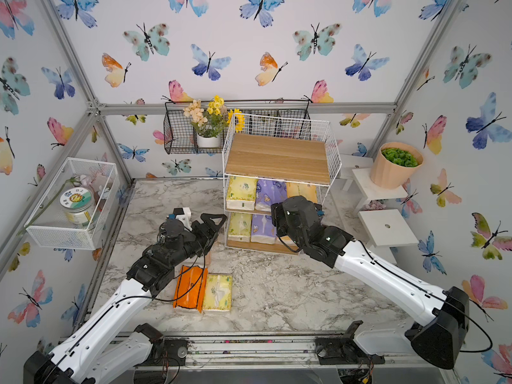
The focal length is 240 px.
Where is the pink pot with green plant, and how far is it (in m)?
(394, 164), 0.788 m
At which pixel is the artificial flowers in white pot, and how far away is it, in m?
(209, 128), 0.939 m
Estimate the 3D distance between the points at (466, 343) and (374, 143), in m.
0.783
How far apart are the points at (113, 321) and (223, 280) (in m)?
0.445
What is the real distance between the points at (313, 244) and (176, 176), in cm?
89.9
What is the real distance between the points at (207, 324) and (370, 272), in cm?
55.9
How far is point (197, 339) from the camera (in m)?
0.782
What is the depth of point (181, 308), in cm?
78.2
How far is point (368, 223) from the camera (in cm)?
86.7
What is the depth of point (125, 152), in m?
1.135
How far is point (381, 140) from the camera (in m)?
1.053
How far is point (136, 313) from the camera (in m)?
0.500
